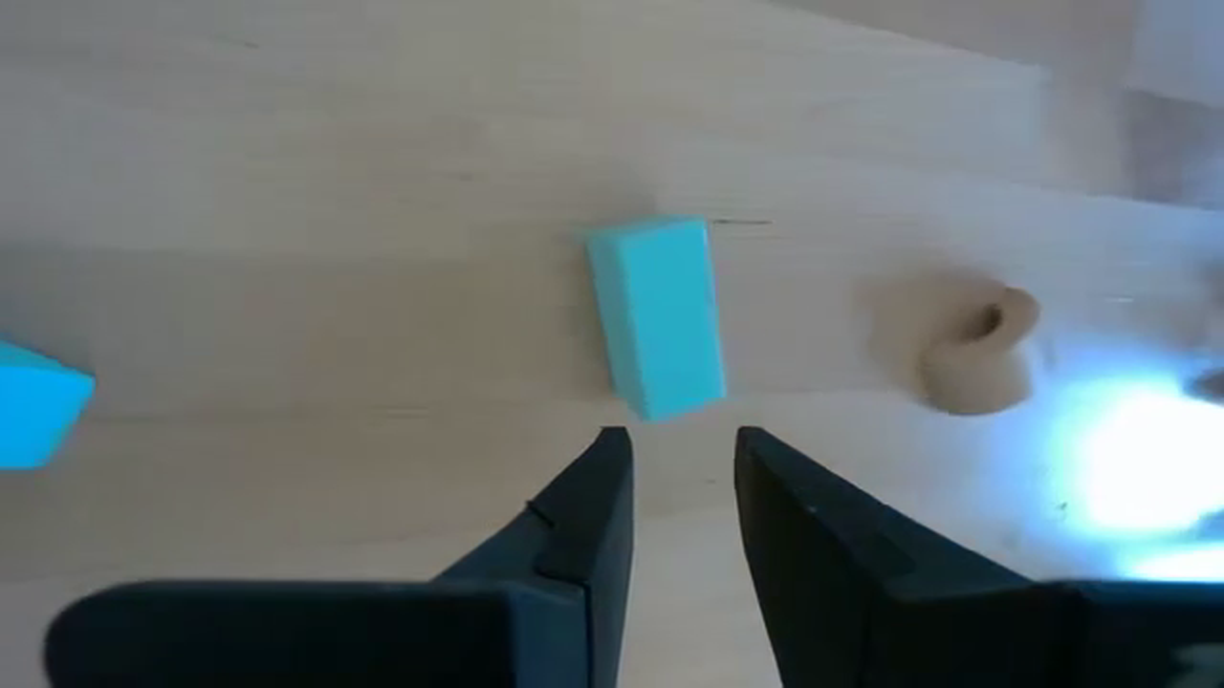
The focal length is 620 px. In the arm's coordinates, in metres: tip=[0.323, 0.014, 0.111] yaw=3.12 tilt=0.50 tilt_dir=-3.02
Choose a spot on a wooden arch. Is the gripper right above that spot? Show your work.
Wooden arch: pixel (980, 352)
Going straight down, the gripper lands at: (487, 328)
Error right in the picture ≈ 0.206 m
Error up in the picture ≈ -0.028 m
Picture right, in the arm's axes = (cos(yaw), sin(yaw)) = (cos(3.12), sin(3.12)) = (-1.000, 0.022)
Picture up, in the arm's axes = (-sin(yaw), cos(yaw)) = (-0.022, -1.000)
Move = error right × picture right + error up × picture up = 0.206 × (-1.000, 0.022) + (-0.028) × (-0.022, -1.000) = (-0.205, 0.033) m
Target = tip + move = (0.323, 0.014) + (-0.205, 0.033) = (0.118, 0.047) m
Distance to move = √((-0.205)² + 0.033²) = 0.208 m
Lined up (within 0.02 m)? 0.208 ≥ 0.02, so no
